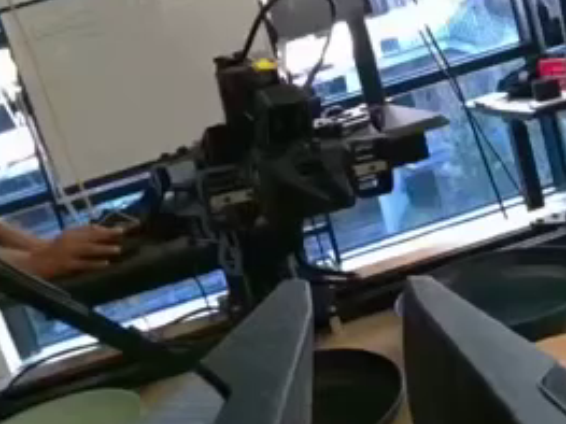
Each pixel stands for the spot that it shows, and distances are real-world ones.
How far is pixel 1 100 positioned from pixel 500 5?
248.6cm

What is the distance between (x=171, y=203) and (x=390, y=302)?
1.027ft

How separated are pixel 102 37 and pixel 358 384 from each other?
2773 millimetres

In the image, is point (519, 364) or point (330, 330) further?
point (330, 330)

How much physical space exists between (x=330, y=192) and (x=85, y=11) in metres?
2.766

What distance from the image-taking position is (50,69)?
122.35 inches

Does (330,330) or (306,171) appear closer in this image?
(306,171)

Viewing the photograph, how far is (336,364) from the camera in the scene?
25.38 inches

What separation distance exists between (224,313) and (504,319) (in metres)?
0.382

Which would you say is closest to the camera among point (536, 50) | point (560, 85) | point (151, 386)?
point (151, 386)

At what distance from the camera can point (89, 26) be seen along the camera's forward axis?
3.069 m

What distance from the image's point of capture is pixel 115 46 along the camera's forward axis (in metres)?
3.084

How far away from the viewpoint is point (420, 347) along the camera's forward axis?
0.091m

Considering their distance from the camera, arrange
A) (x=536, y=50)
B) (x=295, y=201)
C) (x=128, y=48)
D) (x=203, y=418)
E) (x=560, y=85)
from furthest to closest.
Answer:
(x=536, y=50) > (x=128, y=48) > (x=560, y=85) > (x=295, y=201) > (x=203, y=418)

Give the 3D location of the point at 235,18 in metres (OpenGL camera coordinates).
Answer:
(-0.209, 0.861, -3.071)

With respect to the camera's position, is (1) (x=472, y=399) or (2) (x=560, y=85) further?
(2) (x=560, y=85)

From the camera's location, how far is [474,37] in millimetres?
3443

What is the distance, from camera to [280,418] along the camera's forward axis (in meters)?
0.064

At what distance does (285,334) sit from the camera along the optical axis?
82mm

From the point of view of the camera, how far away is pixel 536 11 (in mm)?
3421

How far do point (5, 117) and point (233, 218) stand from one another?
3.042 metres

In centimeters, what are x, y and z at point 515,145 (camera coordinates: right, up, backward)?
(102.2, 29.4, -304.0)

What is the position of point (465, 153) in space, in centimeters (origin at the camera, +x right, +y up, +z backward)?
(87.1, 27.7, -329.8)
